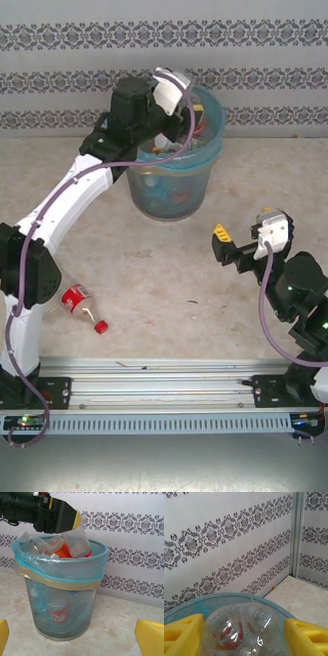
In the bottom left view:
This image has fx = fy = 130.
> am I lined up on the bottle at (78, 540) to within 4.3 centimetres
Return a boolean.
True
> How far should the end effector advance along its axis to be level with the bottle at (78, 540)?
About 28.4 centimetres.
